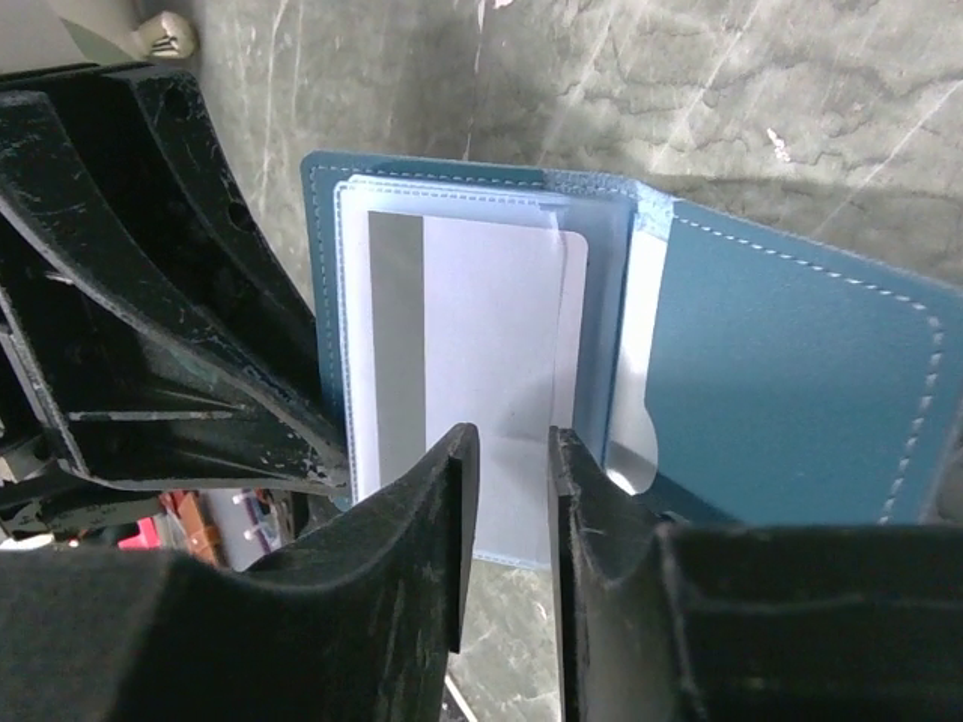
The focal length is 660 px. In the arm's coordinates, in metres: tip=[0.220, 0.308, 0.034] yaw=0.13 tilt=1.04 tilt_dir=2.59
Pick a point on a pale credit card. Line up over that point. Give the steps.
Pale credit card: at (491, 331)
Where the gripper would land: (513, 439)
Offset right in the image: about -0.003 m
Offset up in the image: about 0.025 m
Image right, in the arm's axes = (cos(yaw), sin(yaw)) = (cos(0.13), sin(0.13)) = (0.992, 0.130)
Image up, in the arm's axes = (-sin(yaw), cos(yaw)) = (-0.130, 0.992)
Move = offset right * image right + offset up * image up = -0.003 * (0.992, 0.130) + 0.025 * (-0.130, 0.992) = (-0.006, 0.024) m
New position = tip + move = (0.220, 0.308) + (-0.006, 0.024) = (0.214, 0.332) m
Distance to move = sqrt((-0.006)^2 + 0.024^2) = 0.025 m
Lined up before moving (within 0.02 m)? 0.025 >= 0.02, so no
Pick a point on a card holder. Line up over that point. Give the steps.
Card holder: at (792, 376)
Where the gripper would land: (513, 439)
Offset right in the image: about 0.057 m
Offset up in the image: about 0.027 m
Image right, in the arm's axes = (cos(yaw), sin(yaw)) = (cos(0.13), sin(0.13)) = (0.992, 0.130)
Image up, in the arm's axes = (-sin(yaw), cos(yaw)) = (-0.130, 0.992)
Move = offset right * image right + offset up * image up = 0.057 * (0.992, 0.130) + 0.027 * (-0.130, 0.992) = (0.053, 0.034) m
New position = tip + move = (0.220, 0.308) + (0.053, 0.034) = (0.273, 0.342) m
Distance to move = sqrt(0.053^2 + 0.034^2) = 0.063 m
Lined up before moving (within 0.02 m)? 0.063 >= 0.02, so no
